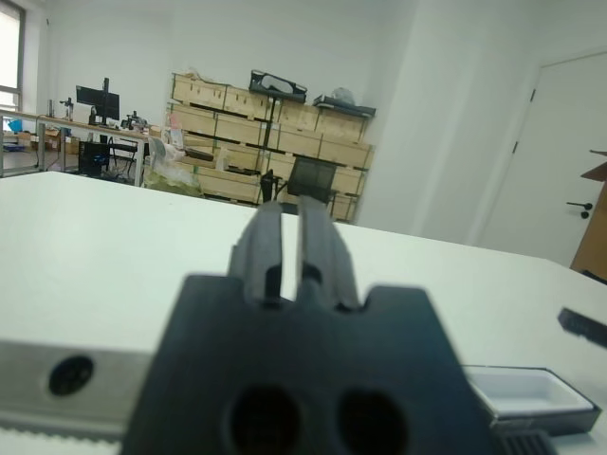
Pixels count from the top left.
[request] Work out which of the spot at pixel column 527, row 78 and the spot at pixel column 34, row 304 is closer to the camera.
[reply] Should be the spot at pixel column 34, row 304.
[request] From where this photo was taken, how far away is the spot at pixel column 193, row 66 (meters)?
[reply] Close to 3.38 m.
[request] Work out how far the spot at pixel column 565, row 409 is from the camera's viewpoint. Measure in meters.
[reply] That's 0.19 m.
